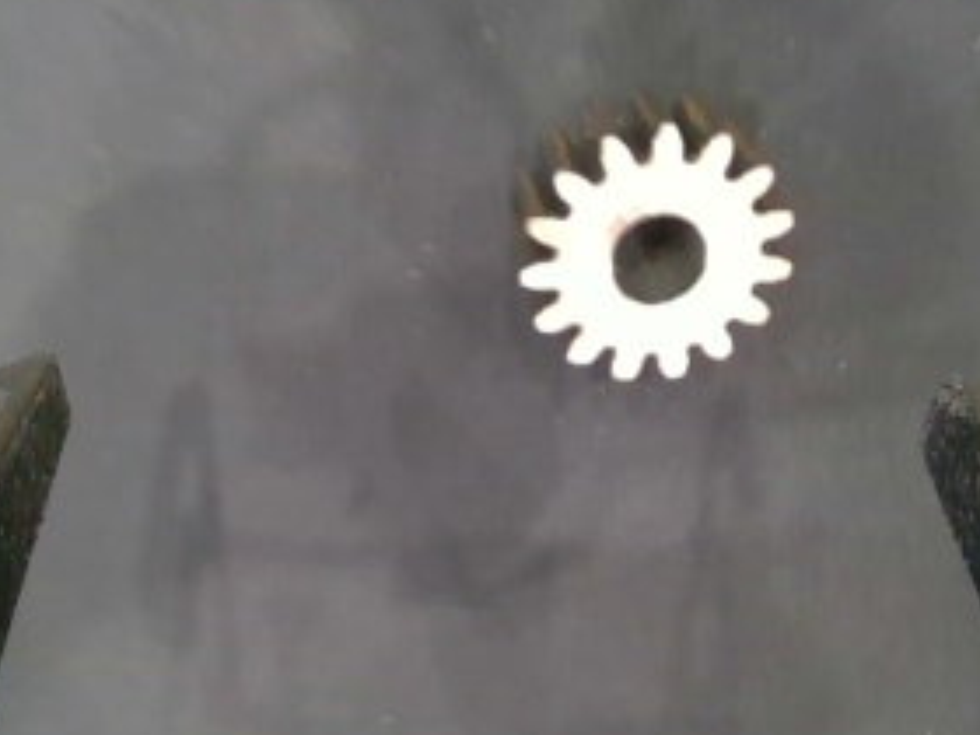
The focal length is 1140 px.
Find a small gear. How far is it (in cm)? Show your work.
Pixel: (663, 229)
Opposite edges: (528, 289), (770, 209)
Size in pixels = sqrt((770 - 528)^2 + (289 - 209)^2) = 255 px
Physical size: about 3.9 cm
Distance = focal length * physical size / size in pixels = 1140 * 3.9 / 255 = 17.4 cm
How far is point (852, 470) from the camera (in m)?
0.224
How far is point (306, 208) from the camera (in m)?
0.197
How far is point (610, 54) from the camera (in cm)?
18.3
